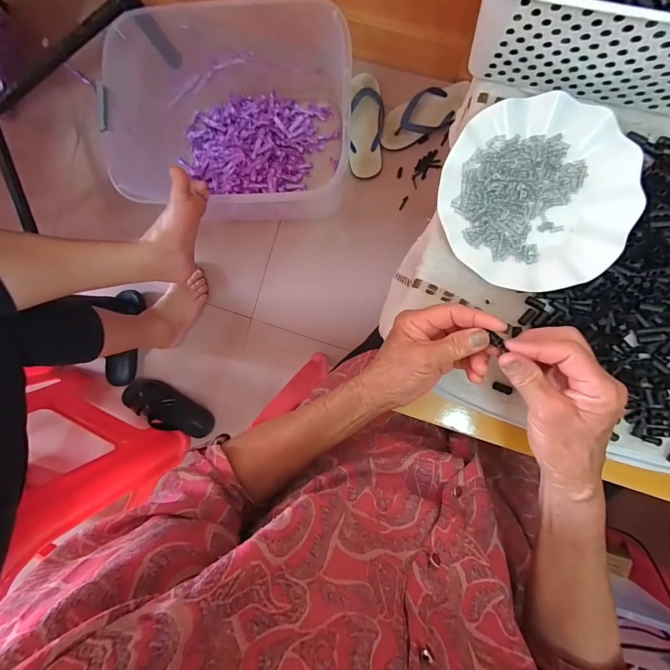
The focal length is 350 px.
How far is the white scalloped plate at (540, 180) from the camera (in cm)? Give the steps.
Endpoints: (437, 195), (645, 195)
Physical size ≈ 20.9 cm
Size in the image = 645 − 437 = 208 px
Depth = focal length × physical size / size in the image = 350 × 20.9 / 208 = 35.2 cm
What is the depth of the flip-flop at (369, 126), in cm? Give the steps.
Endpoints: (369, 73), (364, 179)
Physical size ≈ 25.9 cm
Size in the image = √((369 − 364)² + (179 − 73)²) = 106 px
Depth = focal length × physical size / size in the image = 350 × 25.9 / 106 = 85.5 cm
